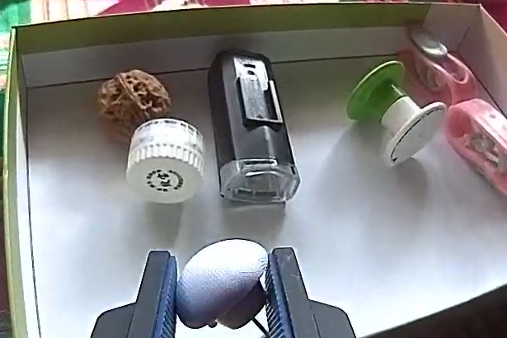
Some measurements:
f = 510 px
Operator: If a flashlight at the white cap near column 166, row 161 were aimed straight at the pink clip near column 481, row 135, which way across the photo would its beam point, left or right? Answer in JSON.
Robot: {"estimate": "right"}
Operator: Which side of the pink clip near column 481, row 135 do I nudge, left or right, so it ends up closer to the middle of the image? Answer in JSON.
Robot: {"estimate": "right"}
